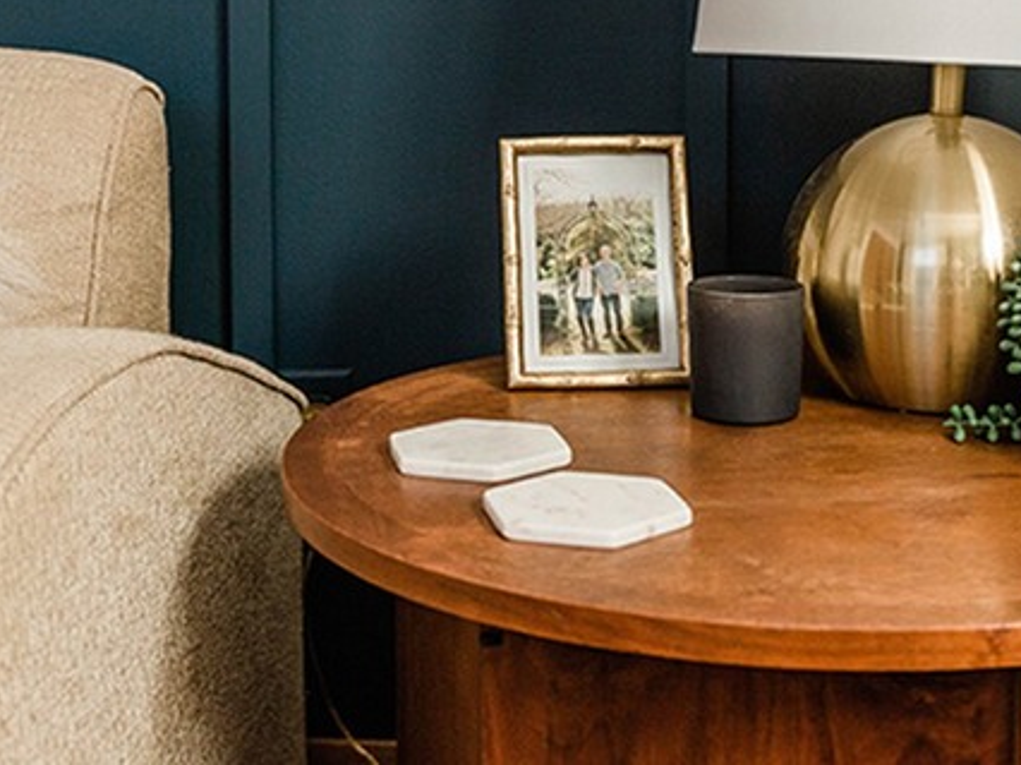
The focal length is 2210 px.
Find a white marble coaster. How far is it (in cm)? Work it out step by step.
Pixel: (585, 509)
Edges: (487, 509), (691, 509)
Span in pixels = 691 - 487 = 204 px
Real span: about 14.3 cm
Depth = focal length * real span / span in pixels = 2210 * 14.3 / 204 = 154.9 cm
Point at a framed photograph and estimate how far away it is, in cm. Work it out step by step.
Pixel: (595, 260)
Edges: (595, 137), (597, 384)
Span in pixels = sqrt((597 - 595)^2 + (384 - 137)^2) = 247 px
Real span: about 21.7 cm
Depth = focal length * real span / span in pixels = 2210 * 21.7 / 247 = 194.2 cm
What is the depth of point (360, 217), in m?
2.281
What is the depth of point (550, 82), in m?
2.266
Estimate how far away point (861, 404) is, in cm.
186.1
